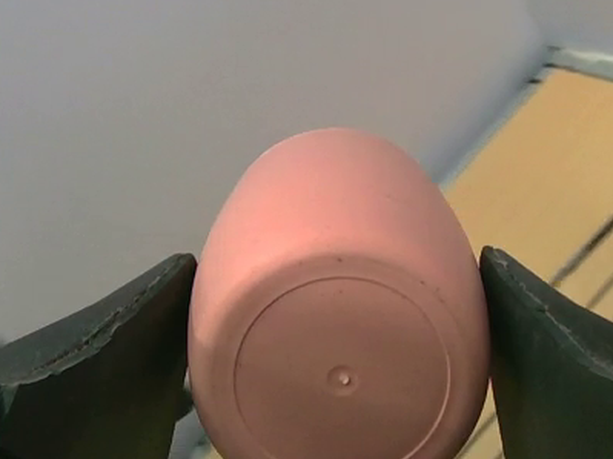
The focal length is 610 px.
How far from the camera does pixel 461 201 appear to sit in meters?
0.687

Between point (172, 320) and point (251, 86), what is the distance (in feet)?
1.663

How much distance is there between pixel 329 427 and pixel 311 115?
0.564 meters

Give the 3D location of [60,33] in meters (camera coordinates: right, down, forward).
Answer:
(-0.208, -0.167, 0.523)

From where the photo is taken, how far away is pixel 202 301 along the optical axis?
11.2 cm

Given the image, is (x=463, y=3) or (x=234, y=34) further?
(x=463, y=3)

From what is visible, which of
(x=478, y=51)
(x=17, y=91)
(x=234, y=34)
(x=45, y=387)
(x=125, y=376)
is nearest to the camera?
(x=45, y=387)

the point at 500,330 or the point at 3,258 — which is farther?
the point at 3,258

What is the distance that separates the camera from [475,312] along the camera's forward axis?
0.108 m

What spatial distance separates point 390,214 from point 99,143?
20.20 inches

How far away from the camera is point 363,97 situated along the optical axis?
66.7cm

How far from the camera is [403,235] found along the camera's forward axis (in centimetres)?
10.6

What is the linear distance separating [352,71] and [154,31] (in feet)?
0.693

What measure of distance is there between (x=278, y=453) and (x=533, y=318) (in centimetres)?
5.1

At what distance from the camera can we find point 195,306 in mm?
115

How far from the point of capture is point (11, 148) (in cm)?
54.7

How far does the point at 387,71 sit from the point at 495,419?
378 mm

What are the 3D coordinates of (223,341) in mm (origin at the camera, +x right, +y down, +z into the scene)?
(-14, 19, 106)

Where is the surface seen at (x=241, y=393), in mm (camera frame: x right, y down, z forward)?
(-11, 28, 109)

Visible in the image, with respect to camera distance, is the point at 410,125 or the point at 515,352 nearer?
the point at 515,352

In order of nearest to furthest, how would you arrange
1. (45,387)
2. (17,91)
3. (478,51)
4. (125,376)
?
(45,387)
(125,376)
(17,91)
(478,51)

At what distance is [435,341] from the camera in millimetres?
104

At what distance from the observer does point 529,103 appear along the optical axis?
708 mm
